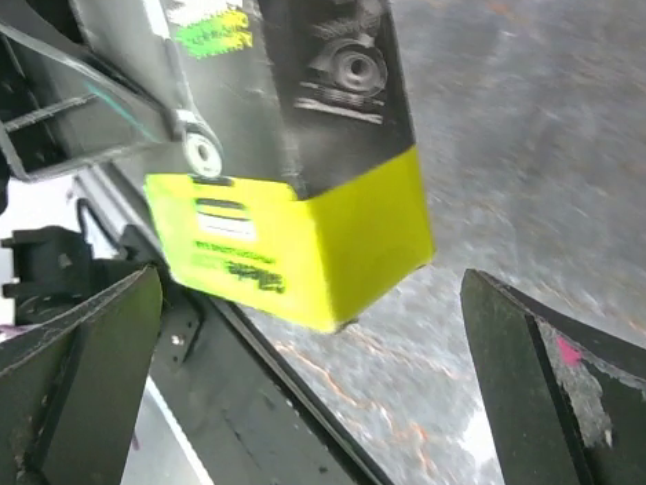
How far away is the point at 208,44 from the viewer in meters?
0.15

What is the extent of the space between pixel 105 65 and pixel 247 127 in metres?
0.08

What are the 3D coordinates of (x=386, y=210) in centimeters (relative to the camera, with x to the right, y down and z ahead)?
(1.9, -1.0, 16.4)

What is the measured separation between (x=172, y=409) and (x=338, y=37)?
0.47 meters

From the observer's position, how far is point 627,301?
0.27 m

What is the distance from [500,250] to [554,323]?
223 mm

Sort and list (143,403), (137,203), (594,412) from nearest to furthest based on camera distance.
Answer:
(594,412), (143,403), (137,203)

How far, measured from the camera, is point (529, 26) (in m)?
0.32

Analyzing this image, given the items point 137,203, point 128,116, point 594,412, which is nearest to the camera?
point 594,412

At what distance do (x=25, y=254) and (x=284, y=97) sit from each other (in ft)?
1.37

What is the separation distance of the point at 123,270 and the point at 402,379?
334mm

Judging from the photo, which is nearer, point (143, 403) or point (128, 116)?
point (128, 116)

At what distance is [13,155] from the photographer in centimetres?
21.7

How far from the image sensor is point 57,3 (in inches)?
8.13

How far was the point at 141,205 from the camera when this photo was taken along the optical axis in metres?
0.63

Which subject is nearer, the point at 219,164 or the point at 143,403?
the point at 219,164

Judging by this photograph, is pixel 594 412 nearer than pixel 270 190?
Yes

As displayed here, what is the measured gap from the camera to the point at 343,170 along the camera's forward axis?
151 millimetres

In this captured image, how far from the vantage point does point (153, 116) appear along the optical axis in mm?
180

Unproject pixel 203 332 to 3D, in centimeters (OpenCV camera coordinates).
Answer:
(-11.3, 8.4, 51.2)

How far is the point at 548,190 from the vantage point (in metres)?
0.30

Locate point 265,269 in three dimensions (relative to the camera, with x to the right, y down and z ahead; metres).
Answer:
(-0.019, 0.008, 0.174)

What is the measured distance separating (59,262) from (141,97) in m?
0.35
